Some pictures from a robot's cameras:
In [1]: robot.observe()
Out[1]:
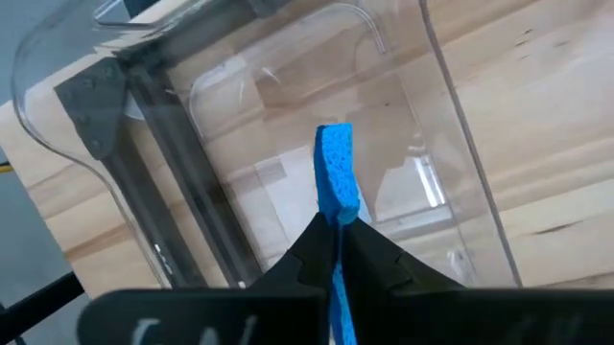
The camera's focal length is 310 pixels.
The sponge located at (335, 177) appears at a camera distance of 9.9 cm.
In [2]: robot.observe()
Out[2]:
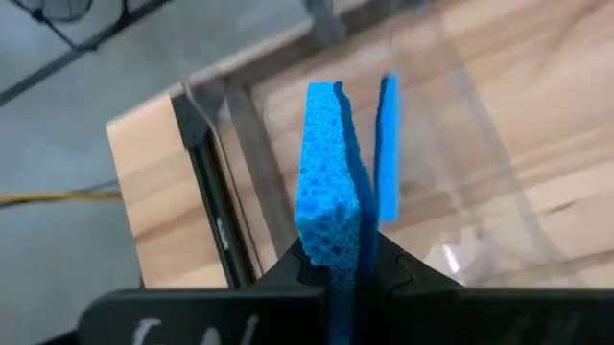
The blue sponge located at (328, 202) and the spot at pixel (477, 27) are 27.1 cm apart.
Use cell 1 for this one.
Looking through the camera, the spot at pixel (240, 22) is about 20.2 cm away.
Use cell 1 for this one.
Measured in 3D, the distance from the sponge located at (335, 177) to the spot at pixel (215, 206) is 15.4 cm.
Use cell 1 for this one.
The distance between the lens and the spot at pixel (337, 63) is 20.1 cm.
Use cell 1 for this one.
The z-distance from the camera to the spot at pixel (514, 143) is 19.1 cm.
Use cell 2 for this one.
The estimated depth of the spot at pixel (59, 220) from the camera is 147.7 cm.
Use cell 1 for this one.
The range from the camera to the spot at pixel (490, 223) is 20.5 cm.
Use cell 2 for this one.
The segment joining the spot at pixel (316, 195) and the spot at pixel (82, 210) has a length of 173.9 cm.
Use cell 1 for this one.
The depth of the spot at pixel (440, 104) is 19.4 cm.
